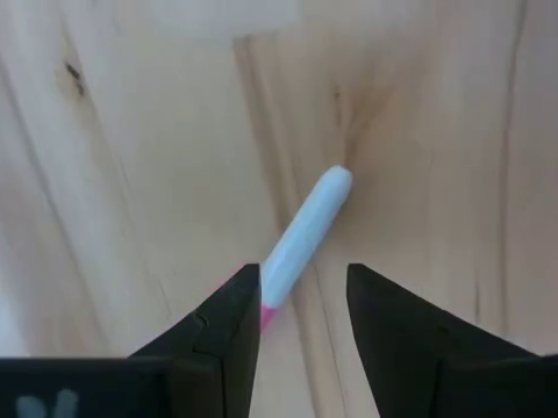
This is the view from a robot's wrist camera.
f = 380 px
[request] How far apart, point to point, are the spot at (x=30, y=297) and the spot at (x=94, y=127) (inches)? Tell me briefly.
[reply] Roughly 2.9 inches.
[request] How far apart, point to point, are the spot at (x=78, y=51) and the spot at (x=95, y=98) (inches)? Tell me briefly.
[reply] Roughly 0.6 inches.
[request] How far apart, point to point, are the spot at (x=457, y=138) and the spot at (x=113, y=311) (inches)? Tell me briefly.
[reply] Roughly 5.3 inches.
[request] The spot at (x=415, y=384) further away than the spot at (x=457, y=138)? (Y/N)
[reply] N
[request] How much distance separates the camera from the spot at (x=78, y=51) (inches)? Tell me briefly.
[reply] About 4.6 inches.
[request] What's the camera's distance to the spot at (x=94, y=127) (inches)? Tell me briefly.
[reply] Close to 4.8 inches.
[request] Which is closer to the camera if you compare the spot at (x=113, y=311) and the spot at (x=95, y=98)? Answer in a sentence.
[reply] It's the spot at (x=95, y=98).
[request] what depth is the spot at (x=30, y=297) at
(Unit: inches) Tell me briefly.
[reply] 5.6 inches from the camera.
